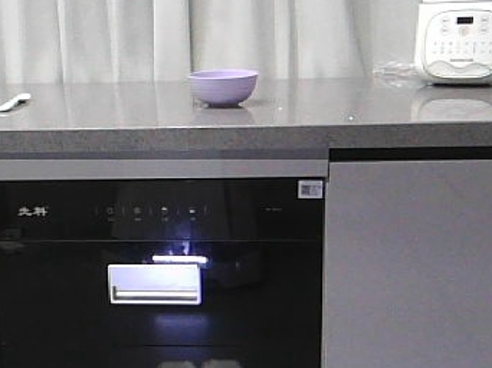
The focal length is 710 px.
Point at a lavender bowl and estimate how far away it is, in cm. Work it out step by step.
Position in the image: (225, 85)
Endpoints: (190, 88), (255, 88)
Span in the image = 255 - 190 = 65 px
Real span: about 11.8 cm
Distance = focal length * real span / span in the image = 710 * 11.8 / 65 = 128.9 cm
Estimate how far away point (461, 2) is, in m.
1.380
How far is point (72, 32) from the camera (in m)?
1.727
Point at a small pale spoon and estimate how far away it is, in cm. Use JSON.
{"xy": [13, 99], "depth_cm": 141.7}
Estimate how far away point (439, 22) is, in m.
1.394
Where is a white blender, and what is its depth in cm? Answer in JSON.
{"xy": [469, 2], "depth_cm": 137.3}
